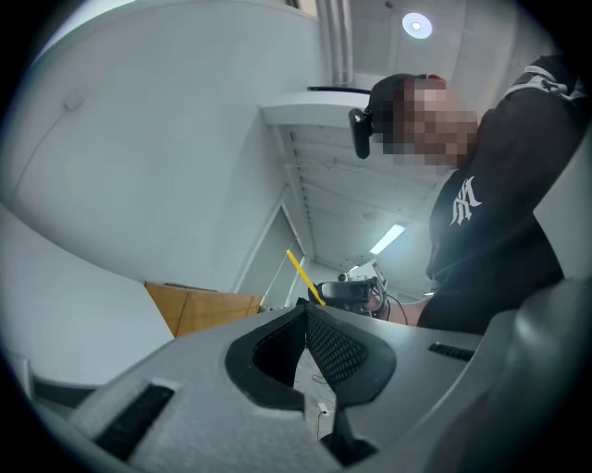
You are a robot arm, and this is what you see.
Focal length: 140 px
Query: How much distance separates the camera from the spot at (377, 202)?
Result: It's about 181.5 cm away.
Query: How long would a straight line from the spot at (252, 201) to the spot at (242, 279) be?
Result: About 100.5 cm.
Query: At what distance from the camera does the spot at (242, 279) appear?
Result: Looks like 170.1 cm.
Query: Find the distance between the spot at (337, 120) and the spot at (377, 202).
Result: roughly 132.7 cm
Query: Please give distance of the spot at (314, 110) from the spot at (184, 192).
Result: Looks like 115.9 cm.
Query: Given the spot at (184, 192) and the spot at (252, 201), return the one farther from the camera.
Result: The spot at (252, 201), by depth.
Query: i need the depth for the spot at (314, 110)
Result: 90.9 cm from the camera.
